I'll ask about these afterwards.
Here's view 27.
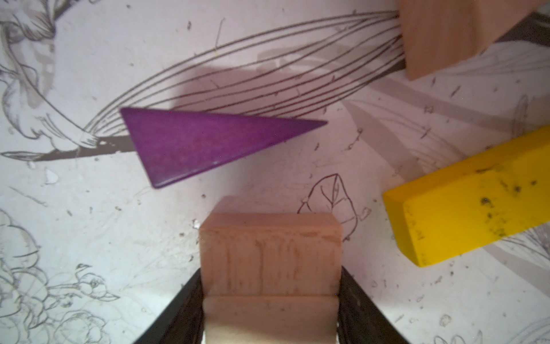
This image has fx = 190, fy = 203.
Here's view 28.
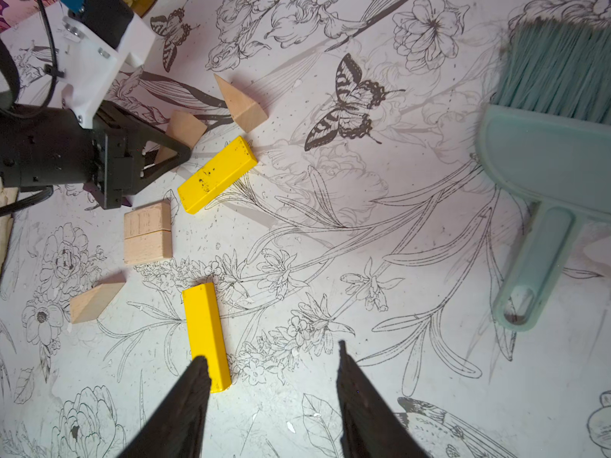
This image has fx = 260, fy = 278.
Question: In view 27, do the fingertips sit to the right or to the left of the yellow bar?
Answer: Left

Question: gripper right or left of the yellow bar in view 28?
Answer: Right

